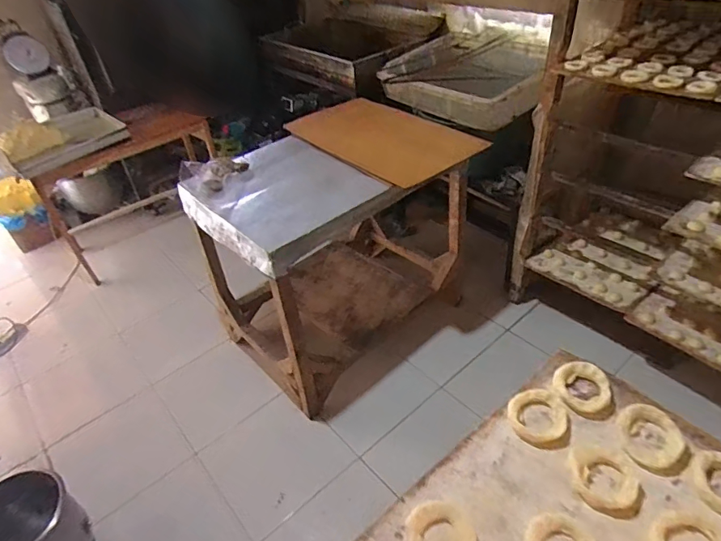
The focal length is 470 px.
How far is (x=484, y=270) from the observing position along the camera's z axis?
7.110ft

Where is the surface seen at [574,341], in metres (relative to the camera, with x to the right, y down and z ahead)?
(0.849, 0.280, 1.874)

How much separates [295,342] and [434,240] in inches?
47.87

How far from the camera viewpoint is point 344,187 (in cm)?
169.2

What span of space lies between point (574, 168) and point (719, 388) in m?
0.97

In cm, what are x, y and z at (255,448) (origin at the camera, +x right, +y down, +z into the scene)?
(-37.2, 62.8, 167.3)

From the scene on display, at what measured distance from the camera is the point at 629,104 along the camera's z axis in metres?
1.72

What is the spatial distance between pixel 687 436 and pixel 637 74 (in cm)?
110.4

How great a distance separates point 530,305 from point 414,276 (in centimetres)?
54.0

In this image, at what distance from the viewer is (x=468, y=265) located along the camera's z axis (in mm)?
2147

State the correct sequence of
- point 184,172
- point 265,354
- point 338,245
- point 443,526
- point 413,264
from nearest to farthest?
point 443,526 < point 184,172 < point 265,354 < point 413,264 < point 338,245

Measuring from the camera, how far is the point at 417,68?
224.9cm

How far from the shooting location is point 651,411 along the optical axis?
21.41 inches

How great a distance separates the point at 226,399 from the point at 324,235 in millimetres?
876

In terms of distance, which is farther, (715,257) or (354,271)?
(354,271)

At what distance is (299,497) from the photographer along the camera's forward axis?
5.016 feet

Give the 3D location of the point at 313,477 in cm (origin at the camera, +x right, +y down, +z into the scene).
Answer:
(-15.5, 68.3, 156.4)

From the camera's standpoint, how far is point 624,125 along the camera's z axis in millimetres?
1782

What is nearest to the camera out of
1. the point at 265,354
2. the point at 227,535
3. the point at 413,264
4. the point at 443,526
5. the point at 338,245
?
the point at 443,526

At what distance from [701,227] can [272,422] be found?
150.2cm

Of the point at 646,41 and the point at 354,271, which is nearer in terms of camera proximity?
the point at 646,41

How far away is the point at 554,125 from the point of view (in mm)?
1572

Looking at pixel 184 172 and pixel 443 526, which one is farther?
pixel 184 172
